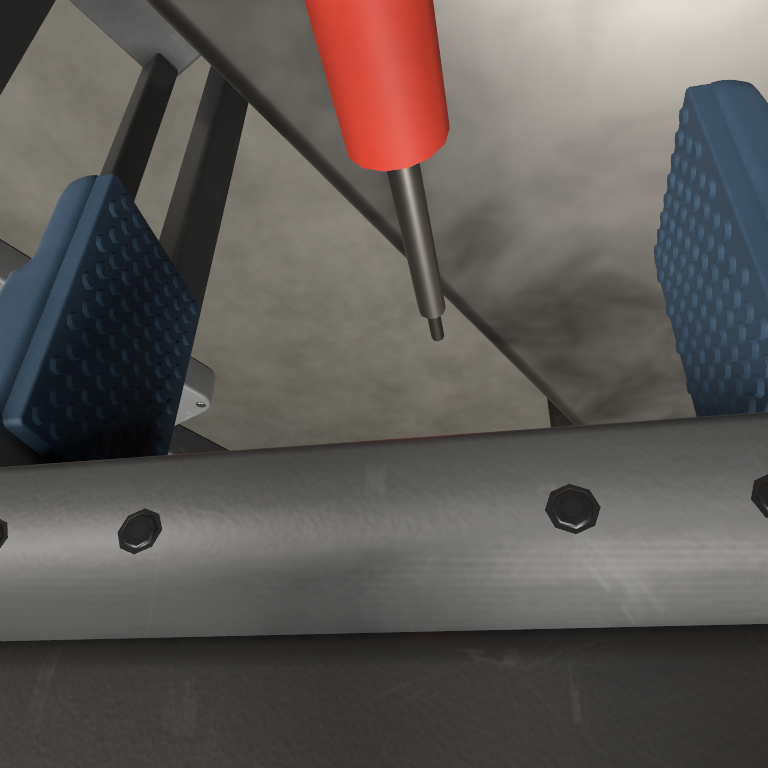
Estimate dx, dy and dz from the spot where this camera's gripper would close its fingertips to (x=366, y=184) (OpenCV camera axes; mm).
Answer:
(-10, -47, 141)

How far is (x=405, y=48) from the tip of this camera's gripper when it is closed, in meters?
0.088

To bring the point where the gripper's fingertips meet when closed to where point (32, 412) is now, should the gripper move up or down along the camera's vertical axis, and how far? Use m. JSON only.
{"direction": "down", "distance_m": 0.035}

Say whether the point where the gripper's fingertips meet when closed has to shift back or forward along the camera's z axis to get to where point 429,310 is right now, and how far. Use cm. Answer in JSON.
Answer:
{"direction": "forward", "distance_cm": 16.7}

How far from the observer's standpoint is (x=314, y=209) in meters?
1.422

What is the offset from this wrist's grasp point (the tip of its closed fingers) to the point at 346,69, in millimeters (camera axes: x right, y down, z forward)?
(-14, -58, 66)

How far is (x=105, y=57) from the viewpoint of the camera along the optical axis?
115.7 centimetres

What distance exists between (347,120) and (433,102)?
1.06 inches

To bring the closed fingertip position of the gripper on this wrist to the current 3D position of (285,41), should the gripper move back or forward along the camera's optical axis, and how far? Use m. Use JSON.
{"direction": "forward", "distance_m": 0.094}

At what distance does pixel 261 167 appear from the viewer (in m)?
1.337

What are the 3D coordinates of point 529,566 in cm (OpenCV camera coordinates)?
(1.3, 1.6, 6.0)

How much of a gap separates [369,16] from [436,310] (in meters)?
0.135

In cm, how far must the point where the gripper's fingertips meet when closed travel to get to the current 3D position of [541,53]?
13.2

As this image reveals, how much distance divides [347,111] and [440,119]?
1.18 inches

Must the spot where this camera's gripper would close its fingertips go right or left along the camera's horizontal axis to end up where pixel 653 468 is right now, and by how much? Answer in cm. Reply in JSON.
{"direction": "right", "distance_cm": 2.2}

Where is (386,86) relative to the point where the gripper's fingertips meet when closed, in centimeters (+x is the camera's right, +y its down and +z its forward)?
(-0.2, -5.4, 6.8)

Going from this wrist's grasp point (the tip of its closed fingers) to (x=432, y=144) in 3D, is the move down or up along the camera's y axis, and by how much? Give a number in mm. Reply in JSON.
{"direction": "up", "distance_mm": 45}

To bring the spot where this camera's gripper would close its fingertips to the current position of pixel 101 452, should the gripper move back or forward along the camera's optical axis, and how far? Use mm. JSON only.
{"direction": "back", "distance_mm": 19}

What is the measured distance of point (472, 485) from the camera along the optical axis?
2.59 inches

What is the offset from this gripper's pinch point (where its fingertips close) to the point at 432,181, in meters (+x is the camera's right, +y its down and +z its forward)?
(0.016, -0.048, 0.139)
